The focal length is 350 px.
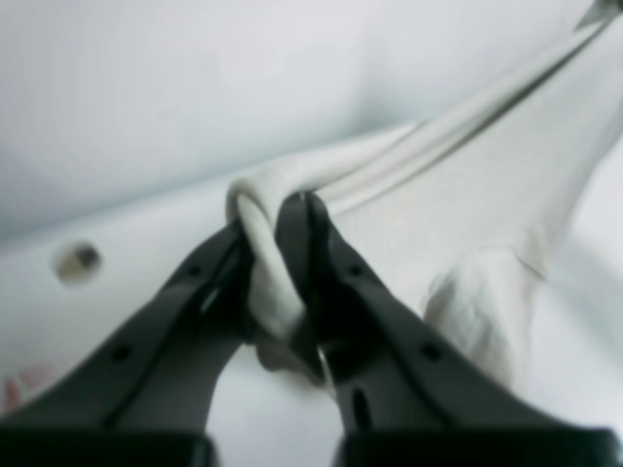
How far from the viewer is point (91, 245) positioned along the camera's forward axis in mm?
495

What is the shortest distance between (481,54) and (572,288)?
0.400 meters

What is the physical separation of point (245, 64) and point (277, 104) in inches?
2.96

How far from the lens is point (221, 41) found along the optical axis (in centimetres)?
43.1

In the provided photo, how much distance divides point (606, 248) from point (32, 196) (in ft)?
2.489

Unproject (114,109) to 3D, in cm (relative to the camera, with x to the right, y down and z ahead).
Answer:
(-25.2, -15.8, 43.0)

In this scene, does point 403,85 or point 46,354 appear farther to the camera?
point 403,85

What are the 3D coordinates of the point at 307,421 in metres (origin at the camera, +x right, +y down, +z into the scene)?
(-0.004, 0.182, 0.340)

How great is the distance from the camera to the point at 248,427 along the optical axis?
0.336 meters

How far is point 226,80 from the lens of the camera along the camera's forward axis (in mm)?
466

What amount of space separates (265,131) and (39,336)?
41.2cm

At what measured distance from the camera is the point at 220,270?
0.286ft

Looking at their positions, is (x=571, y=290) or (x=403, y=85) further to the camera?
(x=403, y=85)

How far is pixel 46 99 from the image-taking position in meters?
0.391

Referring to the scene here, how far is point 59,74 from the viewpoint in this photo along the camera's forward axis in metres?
0.381

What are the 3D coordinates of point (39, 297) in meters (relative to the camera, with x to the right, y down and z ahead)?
(-0.366, 0.086, 0.441)

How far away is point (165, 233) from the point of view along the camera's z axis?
0.507 metres

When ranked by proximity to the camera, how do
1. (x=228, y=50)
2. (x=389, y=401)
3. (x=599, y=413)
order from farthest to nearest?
1. (x=228, y=50)
2. (x=599, y=413)
3. (x=389, y=401)

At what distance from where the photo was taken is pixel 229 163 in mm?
552

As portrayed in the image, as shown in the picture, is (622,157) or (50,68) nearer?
(50,68)

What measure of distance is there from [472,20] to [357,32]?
0.644ft

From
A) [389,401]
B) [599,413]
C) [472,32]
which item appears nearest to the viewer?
[389,401]

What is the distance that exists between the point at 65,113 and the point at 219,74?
7.73 inches
